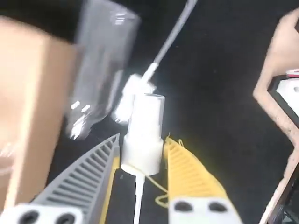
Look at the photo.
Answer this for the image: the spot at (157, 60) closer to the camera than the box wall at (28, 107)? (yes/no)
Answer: no
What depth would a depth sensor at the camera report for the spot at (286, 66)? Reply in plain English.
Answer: 18.3 cm from the camera.
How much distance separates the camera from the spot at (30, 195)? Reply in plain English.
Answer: Maybe 19.4 cm.
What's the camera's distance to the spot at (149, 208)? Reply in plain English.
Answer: That's 21.7 cm.
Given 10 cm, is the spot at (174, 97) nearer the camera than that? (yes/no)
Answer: no
